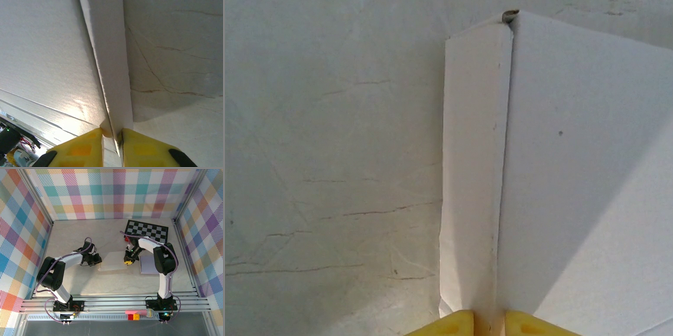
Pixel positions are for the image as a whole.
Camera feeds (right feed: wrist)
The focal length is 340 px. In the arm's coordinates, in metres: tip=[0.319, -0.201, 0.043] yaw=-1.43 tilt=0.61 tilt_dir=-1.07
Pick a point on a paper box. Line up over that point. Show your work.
Paper box: pixel (631, 192)
Going straight down, the gripper lands at: (454, 299)
Error right in the picture ≈ 0.051 m
Error up in the picture ≈ 0.033 m
Picture right, in the arm's axes = (cos(yaw), sin(yaw)) = (cos(-1.43), sin(-1.43)) = (0.140, -0.990)
Picture up, in the arm's axes = (-sin(yaw), cos(yaw)) = (0.990, 0.140)
Move = error right × picture right + error up × picture up = 0.051 × (0.140, -0.990) + 0.033 × (0.990, 0.140) = (0.040, -0.046) m
Goal = tip + move = (0.319, -0.201) + (0.040, -0.046) = (0.359, -0.247) m
Length of the move = √(0.040² + (-0.046)²) = 0.061 m
Lined up before the move (within 0.02 m)? 0.061 ≥ 0.02, so no
